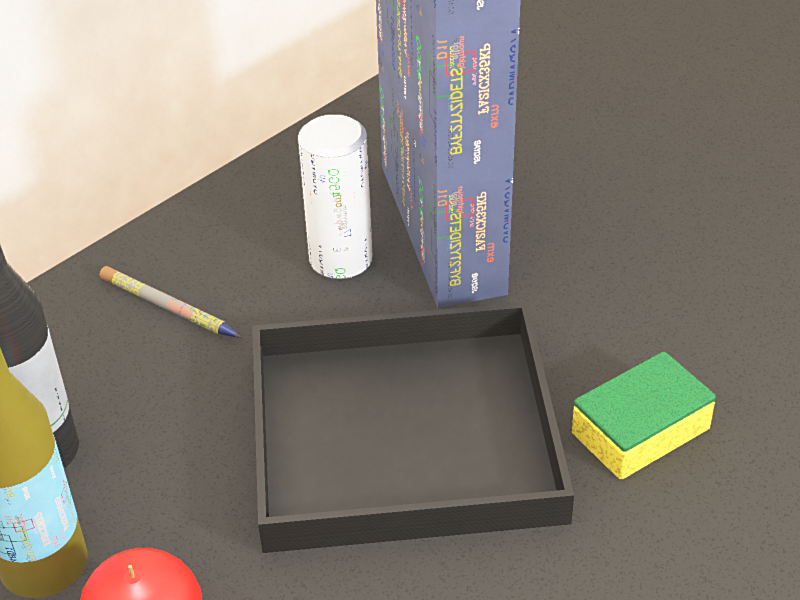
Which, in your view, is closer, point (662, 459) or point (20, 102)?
point (662, 459)

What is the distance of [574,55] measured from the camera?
1.38 meters

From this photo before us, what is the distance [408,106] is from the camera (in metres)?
1.08

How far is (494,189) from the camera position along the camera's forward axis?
104.7 cm

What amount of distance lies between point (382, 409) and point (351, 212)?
0.542 ft

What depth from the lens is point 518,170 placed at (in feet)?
4.09

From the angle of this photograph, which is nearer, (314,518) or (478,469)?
(314,518)

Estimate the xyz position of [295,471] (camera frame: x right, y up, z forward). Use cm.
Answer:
(-7.5, -12.3, 99.3)

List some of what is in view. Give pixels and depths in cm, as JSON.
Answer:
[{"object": "tray", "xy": [404, 428], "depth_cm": 102.1}, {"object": "can", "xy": [336, 195], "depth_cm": 108.0}]

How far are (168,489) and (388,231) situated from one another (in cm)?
32.0

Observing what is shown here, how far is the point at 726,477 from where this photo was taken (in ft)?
3.23

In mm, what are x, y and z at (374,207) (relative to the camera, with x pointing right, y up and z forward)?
(-22, 81, 1214)

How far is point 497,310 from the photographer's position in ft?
3.51

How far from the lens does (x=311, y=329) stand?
1064mm

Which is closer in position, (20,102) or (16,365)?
(16,365)

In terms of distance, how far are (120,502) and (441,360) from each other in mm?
266

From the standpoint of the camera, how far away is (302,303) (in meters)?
1.13

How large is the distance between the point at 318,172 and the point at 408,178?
0.10 m
